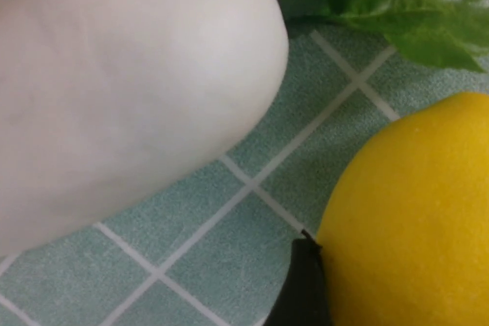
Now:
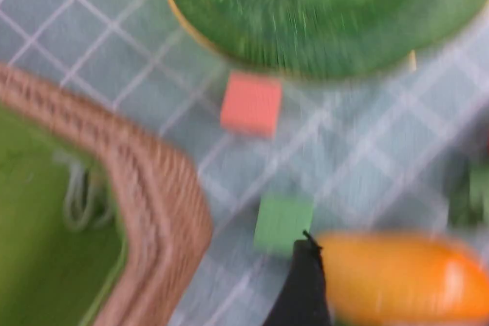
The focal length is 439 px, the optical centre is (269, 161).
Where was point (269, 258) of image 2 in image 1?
out of view
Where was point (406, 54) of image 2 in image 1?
out of view
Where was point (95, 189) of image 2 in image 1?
out of view
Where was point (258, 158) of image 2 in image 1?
out of view
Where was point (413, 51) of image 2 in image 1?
out of view
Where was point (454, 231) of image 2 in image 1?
out of view
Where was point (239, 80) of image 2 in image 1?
out of view
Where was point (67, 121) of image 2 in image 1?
out of view
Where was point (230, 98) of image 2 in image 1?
out of view
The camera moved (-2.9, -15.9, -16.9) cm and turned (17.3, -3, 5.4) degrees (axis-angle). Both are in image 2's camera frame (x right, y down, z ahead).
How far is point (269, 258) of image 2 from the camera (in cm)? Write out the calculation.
Match in image 1: out of view, so can't triangulate
Depth: about 31.3 cm
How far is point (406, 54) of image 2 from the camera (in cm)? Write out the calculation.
Match in image 1: out of view, so can't triangulate
Depth: about 28.6 cm
